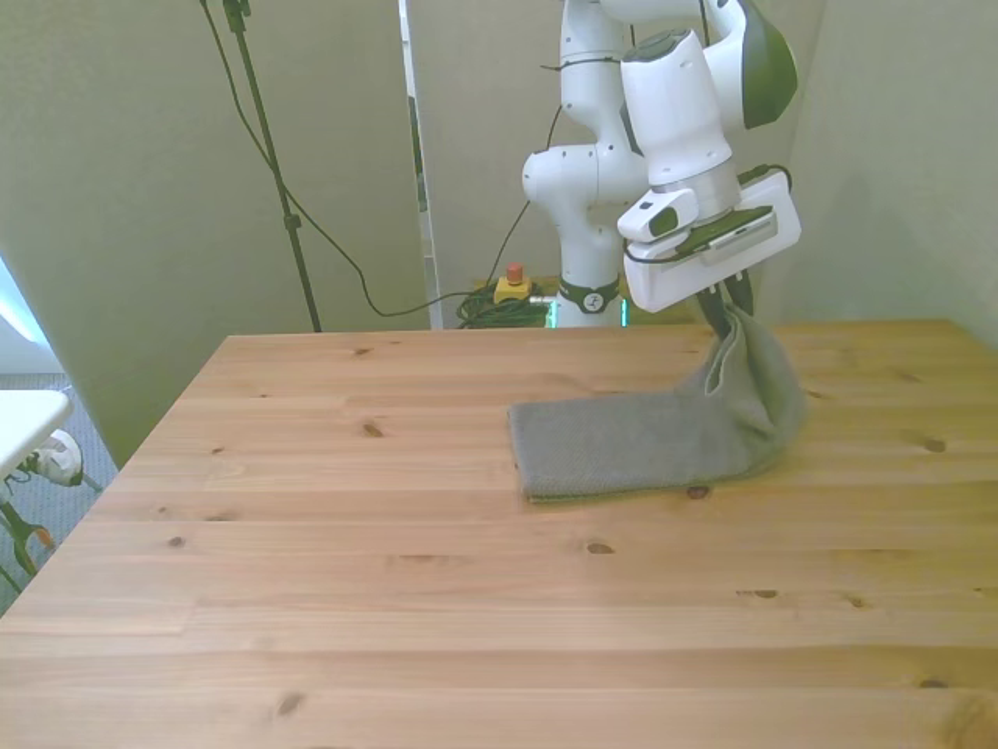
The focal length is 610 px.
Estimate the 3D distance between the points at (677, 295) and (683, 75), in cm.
21.7
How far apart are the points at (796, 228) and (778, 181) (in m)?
0.054
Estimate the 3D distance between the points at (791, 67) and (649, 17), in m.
0.232
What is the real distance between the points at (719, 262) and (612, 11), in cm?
37.6
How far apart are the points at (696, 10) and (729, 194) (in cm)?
28.5
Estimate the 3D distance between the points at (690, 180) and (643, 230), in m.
0.065
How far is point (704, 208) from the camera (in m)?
0.620
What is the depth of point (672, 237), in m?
0.638
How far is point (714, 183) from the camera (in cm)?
61.1
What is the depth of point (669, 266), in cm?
66.1
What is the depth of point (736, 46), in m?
0.638
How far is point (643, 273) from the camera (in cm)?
65.0
